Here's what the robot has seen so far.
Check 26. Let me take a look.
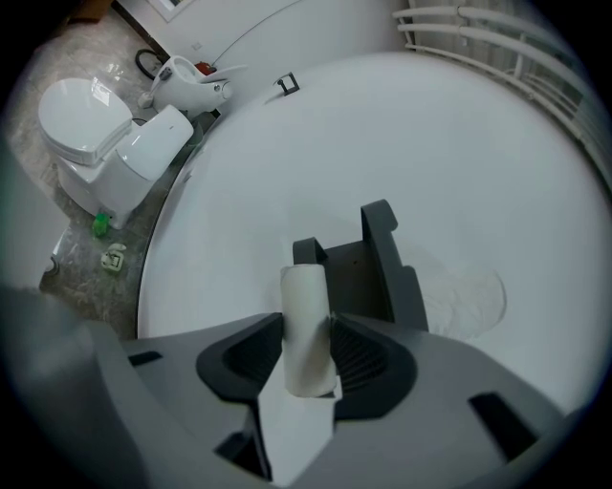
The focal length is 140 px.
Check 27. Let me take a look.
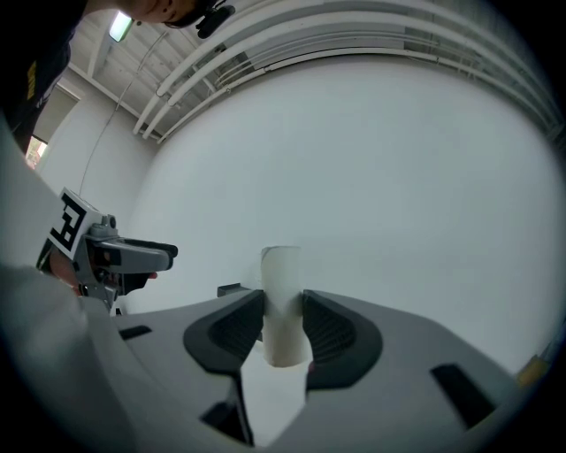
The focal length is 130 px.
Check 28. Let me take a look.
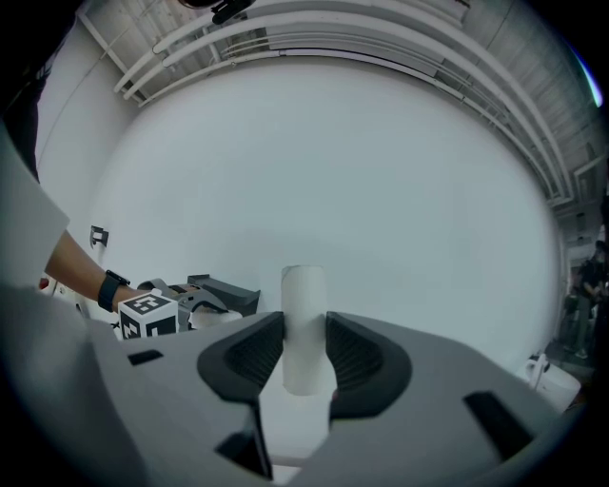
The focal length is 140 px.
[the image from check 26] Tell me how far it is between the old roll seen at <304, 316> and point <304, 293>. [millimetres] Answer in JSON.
{"answer_mm": 19}
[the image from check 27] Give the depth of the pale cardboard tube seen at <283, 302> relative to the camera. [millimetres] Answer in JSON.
{"answer_mm": 102}
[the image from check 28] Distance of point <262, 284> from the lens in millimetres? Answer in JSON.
{"answer_mm": 364}
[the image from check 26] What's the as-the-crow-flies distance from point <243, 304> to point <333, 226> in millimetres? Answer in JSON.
{"answer_mm": 195}
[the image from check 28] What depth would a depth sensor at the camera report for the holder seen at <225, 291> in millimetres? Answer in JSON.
{"answer_mm": 285}
